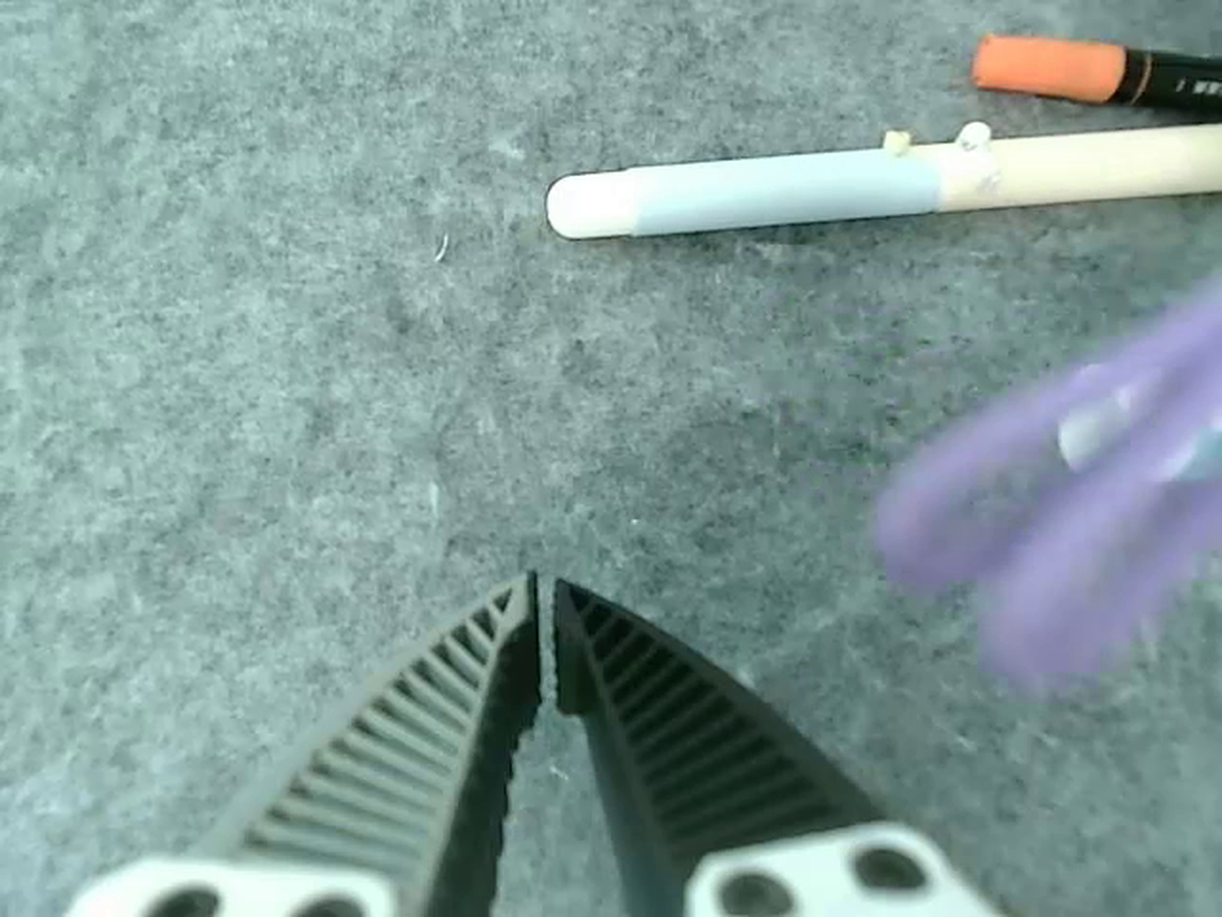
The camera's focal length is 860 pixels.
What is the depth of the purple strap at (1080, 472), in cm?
14.9
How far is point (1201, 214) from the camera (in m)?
0.17
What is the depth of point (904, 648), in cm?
14.7
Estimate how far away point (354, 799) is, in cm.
8.2
